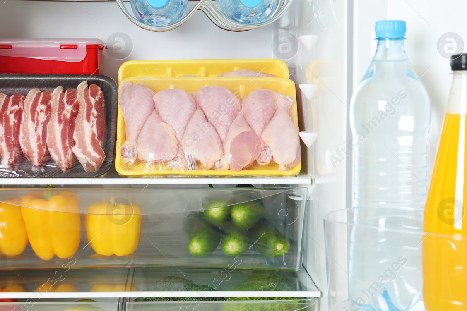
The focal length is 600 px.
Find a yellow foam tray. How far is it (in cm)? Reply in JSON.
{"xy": [193, 87], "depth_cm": 86.0}
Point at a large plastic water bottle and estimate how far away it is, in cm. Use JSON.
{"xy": [388, 179], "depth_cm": 60.1}
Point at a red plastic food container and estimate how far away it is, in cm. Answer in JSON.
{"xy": [38, 56], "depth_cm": 89.6}
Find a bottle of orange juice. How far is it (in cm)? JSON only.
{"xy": [465, 214], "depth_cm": 52.5}
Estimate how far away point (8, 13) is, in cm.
96.4
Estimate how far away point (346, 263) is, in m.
0.58
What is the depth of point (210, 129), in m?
0.81
